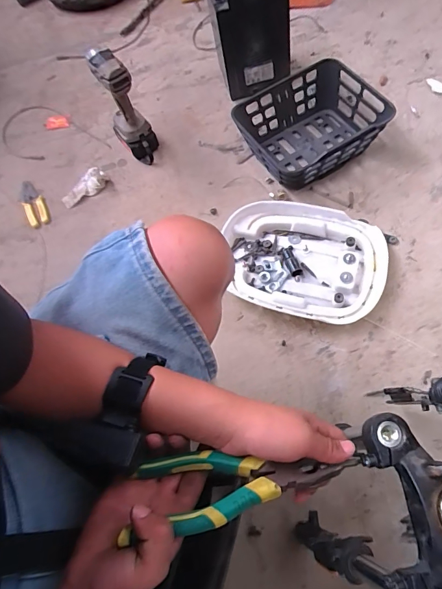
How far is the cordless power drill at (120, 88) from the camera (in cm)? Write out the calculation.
Edges: (99, 49), (148, 165)
Physical span across the view ≈ 29.6 cm
Span in the image = √((148 − 99)² + (165 − 49)²) = 126 px
Focal length ≈ 390 px
Depth = focal length × physical span / span in the image = 390 × 29.6 / 126 = 91.6 cm
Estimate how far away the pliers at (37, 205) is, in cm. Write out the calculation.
Edges: (25, 181), (42, 225)
Physical span across the view ≈ 12.1 cm
Span in the image = √((42 − 25)² + (225 − 181)²) = 47 px
Depth = focal length × physical span / span in the image = 390 × 12.1 / 47 = 100.4 cm
